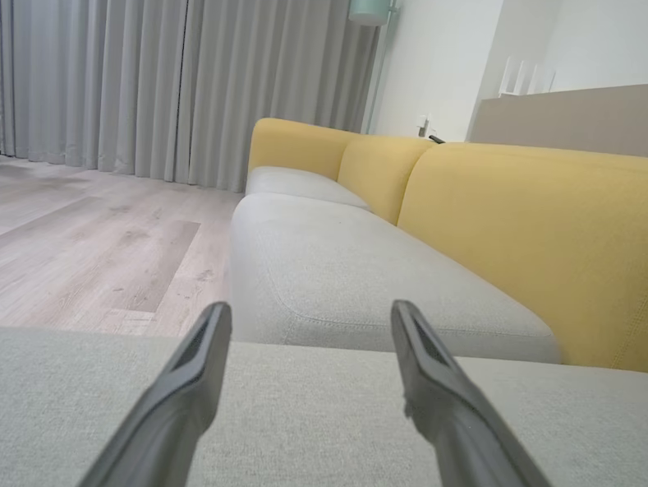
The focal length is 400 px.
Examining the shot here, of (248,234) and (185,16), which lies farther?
(185,16)

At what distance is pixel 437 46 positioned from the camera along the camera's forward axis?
237.0cm

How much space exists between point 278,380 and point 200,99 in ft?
11.487

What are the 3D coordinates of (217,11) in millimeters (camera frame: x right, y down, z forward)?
(-850, -1839, 3291)

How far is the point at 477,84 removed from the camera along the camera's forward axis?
1.888 meters

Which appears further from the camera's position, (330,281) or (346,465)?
(330,281)

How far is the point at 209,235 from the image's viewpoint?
6.920 feet

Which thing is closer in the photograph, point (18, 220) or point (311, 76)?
point (18, 220)

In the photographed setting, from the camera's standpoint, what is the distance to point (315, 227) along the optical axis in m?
1.031

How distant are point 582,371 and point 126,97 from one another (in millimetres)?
3672

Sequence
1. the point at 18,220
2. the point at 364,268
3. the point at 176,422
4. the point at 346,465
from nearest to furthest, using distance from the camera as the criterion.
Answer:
1. the point at 176,422
2. the point at 346,465
3. the point at 364,268
4. the point at 18,220

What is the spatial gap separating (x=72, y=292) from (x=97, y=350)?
40.50 inches

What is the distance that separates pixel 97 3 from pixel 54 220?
2173mm

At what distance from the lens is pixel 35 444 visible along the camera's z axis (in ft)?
0.740

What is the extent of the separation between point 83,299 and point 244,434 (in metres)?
1.136

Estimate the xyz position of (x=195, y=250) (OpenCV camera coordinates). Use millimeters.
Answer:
(-588, 32, 1821)

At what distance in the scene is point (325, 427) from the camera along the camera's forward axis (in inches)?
11.41

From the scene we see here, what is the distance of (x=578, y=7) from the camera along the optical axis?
1.732 m

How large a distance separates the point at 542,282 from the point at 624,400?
1.494ft

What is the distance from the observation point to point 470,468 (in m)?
0.062

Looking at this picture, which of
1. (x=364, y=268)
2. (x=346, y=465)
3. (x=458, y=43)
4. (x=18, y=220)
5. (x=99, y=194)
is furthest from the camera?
(x=99, y=194)

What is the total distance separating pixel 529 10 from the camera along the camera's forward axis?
5.920 ft

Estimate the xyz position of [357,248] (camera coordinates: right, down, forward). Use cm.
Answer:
(7.3, 1.3, 88.8)
